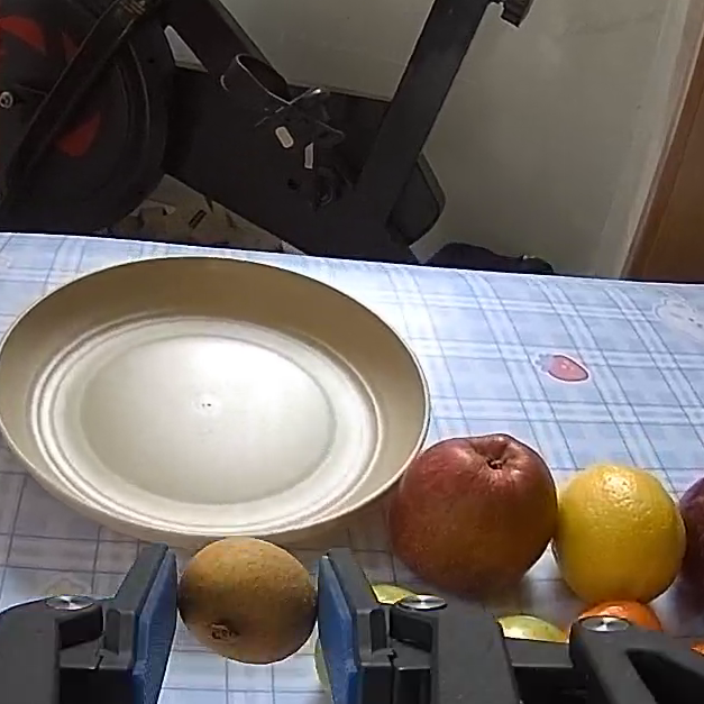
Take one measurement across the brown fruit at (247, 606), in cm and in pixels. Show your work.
Physical size ≈ 2.4 cm
Opposite edges: (247, 538), (247, 664)
Size in the image = 664 - 538 = 126 px
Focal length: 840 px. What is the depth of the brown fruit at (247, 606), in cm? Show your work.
Depth = focal length * physical size / size in the image = 840 * 2.4 / 126 = 16.0 cm
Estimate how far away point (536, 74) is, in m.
1.189
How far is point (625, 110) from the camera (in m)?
1.154
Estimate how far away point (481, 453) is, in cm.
30.8
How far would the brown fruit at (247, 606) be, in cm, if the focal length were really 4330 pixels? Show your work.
Depth = focal length * physical size / size in the image = 4330 * 2.4 / 126 = 82.5 cm
